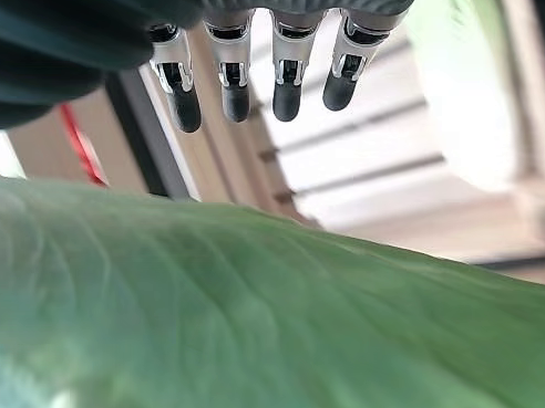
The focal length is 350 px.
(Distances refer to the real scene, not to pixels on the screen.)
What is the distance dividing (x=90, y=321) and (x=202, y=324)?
0.024 meters

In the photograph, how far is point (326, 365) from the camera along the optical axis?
6.8 centimetres

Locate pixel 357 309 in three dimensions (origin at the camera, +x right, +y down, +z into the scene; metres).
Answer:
(0.018, 0.023, 0.077)

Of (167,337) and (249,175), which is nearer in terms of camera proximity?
(167,337)

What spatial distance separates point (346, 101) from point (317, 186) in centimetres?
37.0

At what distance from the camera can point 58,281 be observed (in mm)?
81

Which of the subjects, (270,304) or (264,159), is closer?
(270,304)

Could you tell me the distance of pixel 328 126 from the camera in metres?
0.509

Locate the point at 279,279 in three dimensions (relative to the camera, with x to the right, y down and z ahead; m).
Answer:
(0.002, 0.018, 0.083)

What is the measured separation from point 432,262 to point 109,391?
80 mm

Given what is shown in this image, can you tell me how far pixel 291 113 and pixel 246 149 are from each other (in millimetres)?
362

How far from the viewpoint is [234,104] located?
18.4cm

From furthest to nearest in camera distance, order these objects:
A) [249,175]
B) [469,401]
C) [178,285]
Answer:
1. [249,175]
2. [178,285]
3. [469,401]

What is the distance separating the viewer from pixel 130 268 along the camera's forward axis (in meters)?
0.085

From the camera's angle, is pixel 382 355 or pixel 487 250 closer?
pixel 382 355

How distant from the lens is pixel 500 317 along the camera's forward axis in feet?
0.251

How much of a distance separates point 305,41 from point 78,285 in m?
0.123

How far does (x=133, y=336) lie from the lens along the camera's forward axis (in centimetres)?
7.2

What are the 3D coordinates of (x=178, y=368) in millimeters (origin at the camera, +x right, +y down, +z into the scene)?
(-18, 32, 68)

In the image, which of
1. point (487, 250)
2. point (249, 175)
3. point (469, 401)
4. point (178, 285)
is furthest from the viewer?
point (249, 175)

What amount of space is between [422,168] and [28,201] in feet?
1.510

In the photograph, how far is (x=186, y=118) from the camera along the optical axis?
175 mm

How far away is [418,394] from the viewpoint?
6.3 cm
